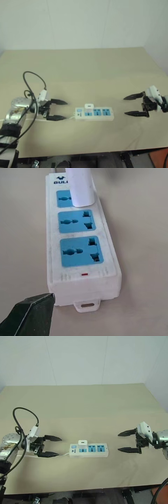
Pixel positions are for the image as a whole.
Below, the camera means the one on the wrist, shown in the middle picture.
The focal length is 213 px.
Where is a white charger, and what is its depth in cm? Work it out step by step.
Position in the image: (78, 177)
Endpoints: (67, 180), (91, 176)
Span in the image = √((91 − 67)² + (180 − 176)²) = 24 px
True span ≈ 2.3 cm
Depth = focal length × true span ÷ span in the image = 213 × 2.3 ÷ 24 = 20.4 cm
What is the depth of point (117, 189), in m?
0.31
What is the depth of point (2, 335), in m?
0.06
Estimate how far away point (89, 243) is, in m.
0.19
